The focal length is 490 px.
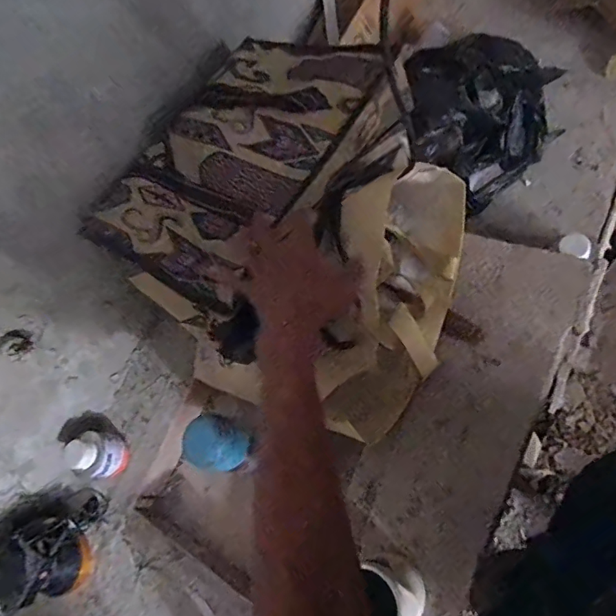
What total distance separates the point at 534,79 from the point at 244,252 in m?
0.518

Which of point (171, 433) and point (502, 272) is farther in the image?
point (171, 433)

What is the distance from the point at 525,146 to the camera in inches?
30.15

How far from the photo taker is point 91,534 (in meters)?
0.746

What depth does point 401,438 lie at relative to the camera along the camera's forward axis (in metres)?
0.595

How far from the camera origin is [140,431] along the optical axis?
78.8 centimetres

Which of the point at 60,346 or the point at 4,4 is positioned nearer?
the point at 4,4

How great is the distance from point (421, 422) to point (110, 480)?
1.635 feet

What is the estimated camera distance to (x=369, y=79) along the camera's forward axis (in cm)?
58.2

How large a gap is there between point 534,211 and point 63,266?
2.336ft

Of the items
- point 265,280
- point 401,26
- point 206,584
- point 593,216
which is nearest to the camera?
point 265,280

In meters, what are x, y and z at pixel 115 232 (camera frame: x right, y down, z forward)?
(-0.237, -0.092, 0.629)

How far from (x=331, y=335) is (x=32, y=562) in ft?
1.715

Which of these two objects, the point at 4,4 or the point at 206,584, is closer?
the point at 4,4

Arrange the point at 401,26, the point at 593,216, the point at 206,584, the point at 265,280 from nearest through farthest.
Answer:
the point at 265,280 → the point at 206,584 → the point at 593,216 → the point at 401,26

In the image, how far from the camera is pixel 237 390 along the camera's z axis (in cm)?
75.3

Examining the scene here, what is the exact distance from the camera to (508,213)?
803mm

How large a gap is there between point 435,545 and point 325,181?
444mm

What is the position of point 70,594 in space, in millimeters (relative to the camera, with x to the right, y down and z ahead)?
(-341, 415, 711)

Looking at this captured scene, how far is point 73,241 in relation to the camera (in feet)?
2.198

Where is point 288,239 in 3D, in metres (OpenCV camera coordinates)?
(-0.022, -0.079, 0.577)

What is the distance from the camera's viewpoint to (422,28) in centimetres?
94.2

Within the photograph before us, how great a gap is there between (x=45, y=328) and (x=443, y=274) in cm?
54.5
